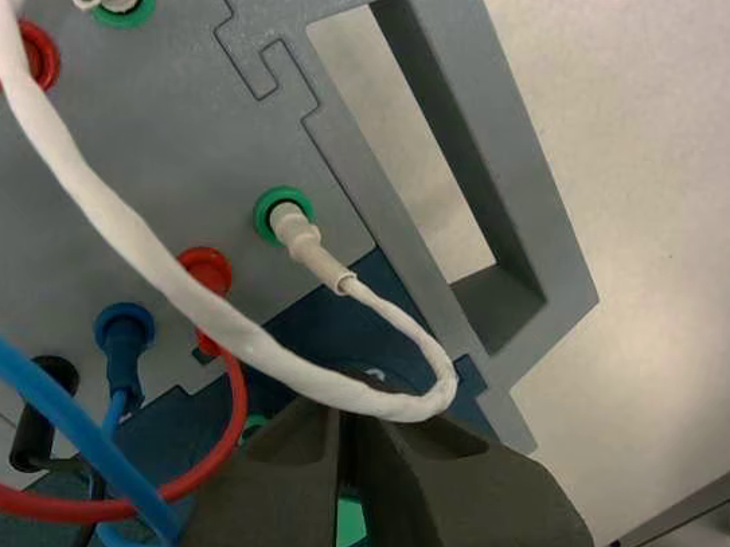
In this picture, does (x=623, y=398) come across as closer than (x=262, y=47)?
No

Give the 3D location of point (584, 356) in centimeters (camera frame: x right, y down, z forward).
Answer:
(11.3, 4.4, 31.6)

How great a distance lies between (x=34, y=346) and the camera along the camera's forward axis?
0.417 feet

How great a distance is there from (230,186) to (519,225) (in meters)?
0.076

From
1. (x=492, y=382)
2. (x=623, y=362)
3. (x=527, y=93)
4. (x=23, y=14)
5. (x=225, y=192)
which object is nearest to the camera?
(x=23, y=14)

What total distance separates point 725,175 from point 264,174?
0.253 meters

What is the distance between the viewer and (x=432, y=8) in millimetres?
127

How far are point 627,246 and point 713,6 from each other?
0.342 ft

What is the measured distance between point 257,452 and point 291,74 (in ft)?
0.254

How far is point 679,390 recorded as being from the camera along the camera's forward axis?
35.3 centimetres

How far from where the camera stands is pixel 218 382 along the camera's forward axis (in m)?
0.147

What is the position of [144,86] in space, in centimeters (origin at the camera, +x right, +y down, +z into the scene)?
(-4.4, -3.8, 11.4)

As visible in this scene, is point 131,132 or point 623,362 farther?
point 623,362

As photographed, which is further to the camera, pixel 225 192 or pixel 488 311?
pixel 488 311

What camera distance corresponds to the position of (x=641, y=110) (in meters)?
0.262

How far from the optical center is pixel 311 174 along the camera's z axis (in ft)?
0.436

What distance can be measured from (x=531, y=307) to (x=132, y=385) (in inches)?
4.50

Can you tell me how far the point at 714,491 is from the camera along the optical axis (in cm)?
56.1

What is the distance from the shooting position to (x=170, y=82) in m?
0.115

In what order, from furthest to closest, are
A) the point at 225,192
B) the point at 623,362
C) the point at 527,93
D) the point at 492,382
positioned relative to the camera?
1. the point at 623,362
2. the point at 527,93
3. the point at 492,382
4. the point at 225,192

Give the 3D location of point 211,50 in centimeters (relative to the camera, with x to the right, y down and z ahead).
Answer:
(-3.1, -4.5, 11.5)

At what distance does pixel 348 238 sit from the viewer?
0.143 m

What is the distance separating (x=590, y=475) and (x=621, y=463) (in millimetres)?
21
